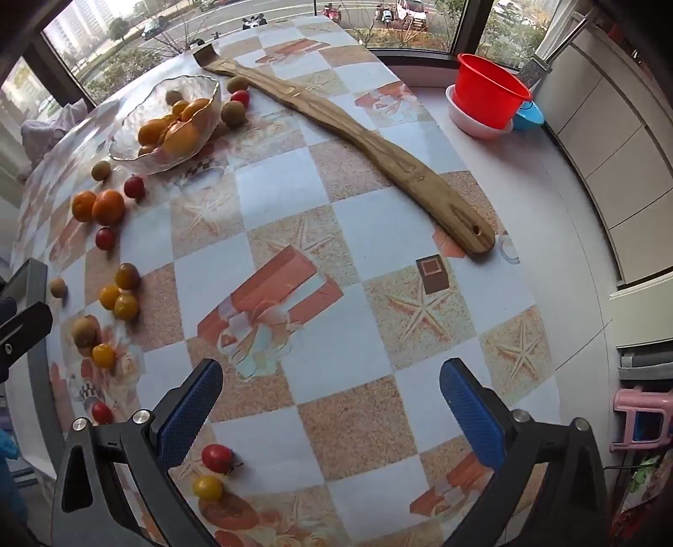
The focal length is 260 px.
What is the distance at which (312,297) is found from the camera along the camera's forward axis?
0.170 metres

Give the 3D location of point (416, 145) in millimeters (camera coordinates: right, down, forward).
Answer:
(79, -129, 201)

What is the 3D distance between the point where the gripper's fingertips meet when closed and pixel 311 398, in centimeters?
4.3

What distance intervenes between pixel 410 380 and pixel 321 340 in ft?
0.207

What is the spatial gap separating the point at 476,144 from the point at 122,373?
0.736 metres

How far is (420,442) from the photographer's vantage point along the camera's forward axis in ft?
0.458

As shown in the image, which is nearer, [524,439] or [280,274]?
[524,439]

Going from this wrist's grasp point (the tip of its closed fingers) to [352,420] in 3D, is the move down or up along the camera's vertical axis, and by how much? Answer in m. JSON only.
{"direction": "down", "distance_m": 0.048}

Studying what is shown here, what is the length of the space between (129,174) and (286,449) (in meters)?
0.329

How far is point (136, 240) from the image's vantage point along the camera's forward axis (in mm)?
191

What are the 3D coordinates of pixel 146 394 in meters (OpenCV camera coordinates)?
(-0.145, 0.084, 0.153)

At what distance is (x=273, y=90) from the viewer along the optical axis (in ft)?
0.750

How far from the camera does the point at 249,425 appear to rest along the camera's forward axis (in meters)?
0.148

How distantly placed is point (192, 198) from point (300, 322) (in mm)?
150

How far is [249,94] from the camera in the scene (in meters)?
0.239

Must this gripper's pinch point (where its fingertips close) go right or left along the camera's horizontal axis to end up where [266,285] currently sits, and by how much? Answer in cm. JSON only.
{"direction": "left", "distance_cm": 4.5}

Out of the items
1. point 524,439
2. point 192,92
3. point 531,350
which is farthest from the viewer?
point 192,92

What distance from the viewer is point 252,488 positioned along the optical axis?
134 millimetres

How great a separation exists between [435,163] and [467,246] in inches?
3.30

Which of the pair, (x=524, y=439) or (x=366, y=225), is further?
(x=366, y=225)

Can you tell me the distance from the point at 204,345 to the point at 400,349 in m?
0.134

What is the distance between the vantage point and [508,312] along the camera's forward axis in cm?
15.8

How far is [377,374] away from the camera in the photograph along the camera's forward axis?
0.155 metres

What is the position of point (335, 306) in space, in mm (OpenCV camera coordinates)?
(4, 12, 168)

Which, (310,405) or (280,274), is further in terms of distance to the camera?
(280,274)

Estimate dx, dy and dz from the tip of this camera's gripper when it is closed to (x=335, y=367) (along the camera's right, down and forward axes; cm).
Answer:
(0.2, 1.4, 2.8)

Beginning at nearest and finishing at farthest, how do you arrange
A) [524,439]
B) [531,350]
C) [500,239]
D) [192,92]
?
[524,439]
[531,350]
[500,239]
[192,92]
